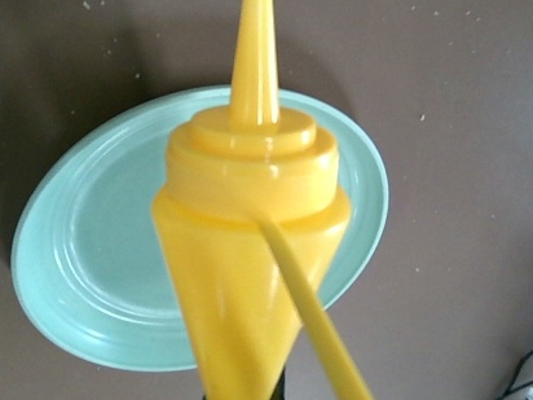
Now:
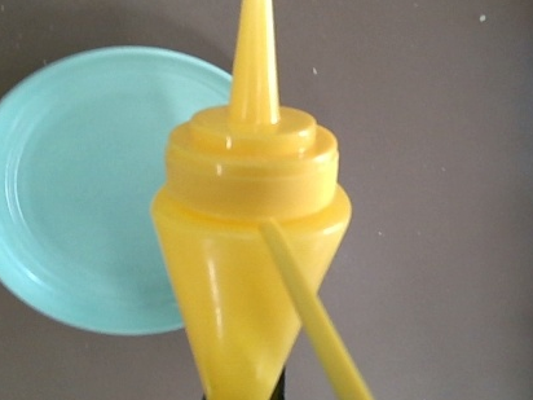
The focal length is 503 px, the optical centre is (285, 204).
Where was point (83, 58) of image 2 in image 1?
[207, 94]
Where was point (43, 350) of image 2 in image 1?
[47, 375]
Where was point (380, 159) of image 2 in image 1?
[445, 204]
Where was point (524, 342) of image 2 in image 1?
[490, 355]
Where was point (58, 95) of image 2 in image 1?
[151, 122]
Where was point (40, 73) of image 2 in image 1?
[150, 105]
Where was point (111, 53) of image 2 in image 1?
hidden
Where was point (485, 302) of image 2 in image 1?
[476, 325]
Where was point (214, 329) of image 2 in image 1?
moved
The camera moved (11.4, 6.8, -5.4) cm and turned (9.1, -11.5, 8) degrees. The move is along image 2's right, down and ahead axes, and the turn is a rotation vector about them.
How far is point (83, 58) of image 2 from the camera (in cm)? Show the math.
Match in image 1: (207, 94)
Lens distortion: small
Without the rotation = (207, 94) rotated by (-9.1, 11.5, -8) degrees = (300, 181)
Disparity in x = 300 - 83 = 217 px
Pixels from centre = 300 - 285 = 15 px
Depth = (focal length * move right - pixels from centre * move ahead) / disparity = (503 * 11.4 - 15 * (-5.4)) / 217 = (5734.2 - (-81)) / 217 = 5815.2 / 217 = 26.8 cm
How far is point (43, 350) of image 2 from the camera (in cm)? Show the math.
Match in image 1: (47, 375)
Lens distortion: small
Without the rotation = (47, 375) rotated by (-9.1, 11.5, -8) degrees = (180, 480)
Disparity in x = 180 - 43 = 137 px
Pixels from centre = 180 - 285 = -105 px
Depth = (focal length * move right - pixels from centre * move ahead) / disparity = (503 * 11.4 - (-105) * (-5.4)) / 137 = (5734.2 - 567) / 137 = 5167.2 / 137 = 37.7 cm
